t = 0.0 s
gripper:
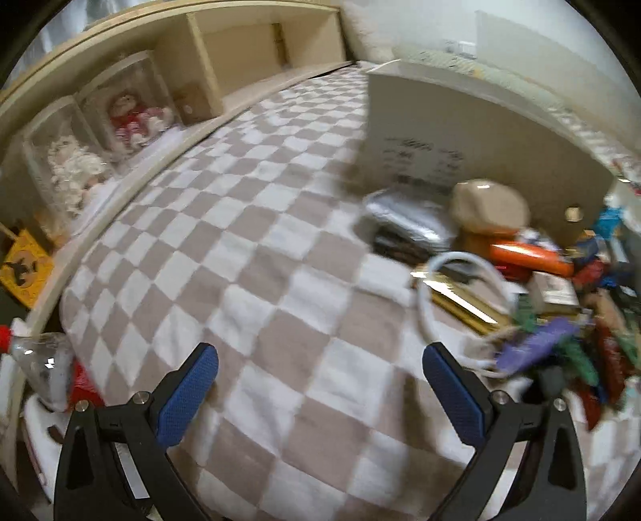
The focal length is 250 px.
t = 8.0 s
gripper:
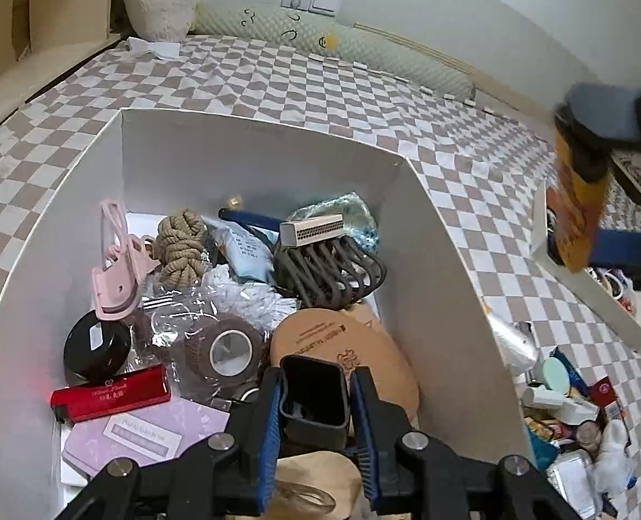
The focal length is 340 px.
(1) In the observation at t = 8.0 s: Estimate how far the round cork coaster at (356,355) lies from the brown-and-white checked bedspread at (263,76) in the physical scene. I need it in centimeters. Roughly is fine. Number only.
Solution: 60
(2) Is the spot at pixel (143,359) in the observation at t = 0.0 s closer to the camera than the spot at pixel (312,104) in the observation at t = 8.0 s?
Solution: yes
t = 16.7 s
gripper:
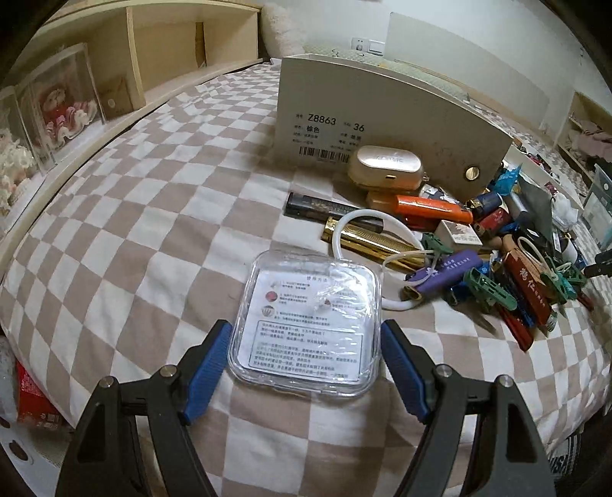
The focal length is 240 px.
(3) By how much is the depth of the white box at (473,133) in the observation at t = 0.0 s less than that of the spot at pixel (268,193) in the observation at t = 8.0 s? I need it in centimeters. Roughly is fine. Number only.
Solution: 17
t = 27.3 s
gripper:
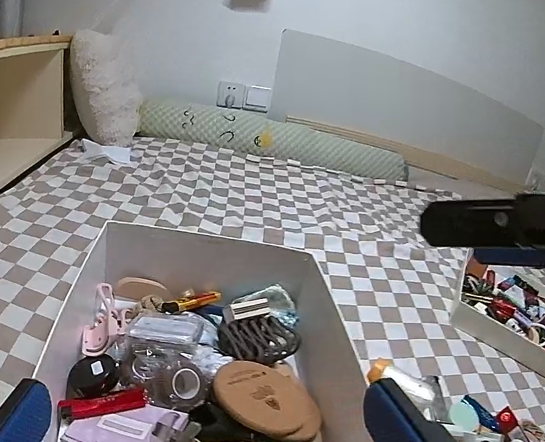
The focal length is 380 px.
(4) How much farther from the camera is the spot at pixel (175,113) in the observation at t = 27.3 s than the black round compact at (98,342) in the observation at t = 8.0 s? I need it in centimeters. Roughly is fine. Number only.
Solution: 93
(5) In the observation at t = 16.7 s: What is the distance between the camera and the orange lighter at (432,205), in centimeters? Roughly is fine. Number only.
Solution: 19
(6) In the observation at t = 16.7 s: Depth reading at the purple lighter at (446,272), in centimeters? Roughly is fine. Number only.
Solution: 14
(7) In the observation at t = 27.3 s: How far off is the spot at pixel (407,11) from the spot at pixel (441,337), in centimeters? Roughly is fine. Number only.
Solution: 108
